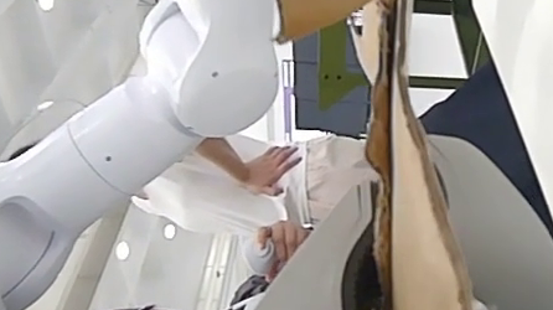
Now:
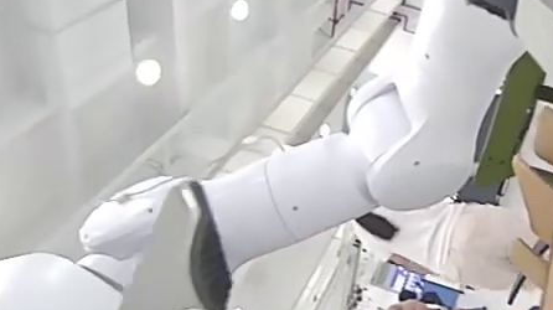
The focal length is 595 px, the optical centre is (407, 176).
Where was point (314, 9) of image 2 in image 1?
out of view
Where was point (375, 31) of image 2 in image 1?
out of view
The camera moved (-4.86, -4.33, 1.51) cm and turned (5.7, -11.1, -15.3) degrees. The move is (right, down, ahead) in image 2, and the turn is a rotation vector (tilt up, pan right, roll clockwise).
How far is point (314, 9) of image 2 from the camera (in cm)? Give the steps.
In image 1: out of view, so can't triangulate
Depth ≈ 748.2 cm
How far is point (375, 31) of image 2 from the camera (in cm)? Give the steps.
In image 1: out of view, so can't triangulate
Depth ≈ 733.9 cm
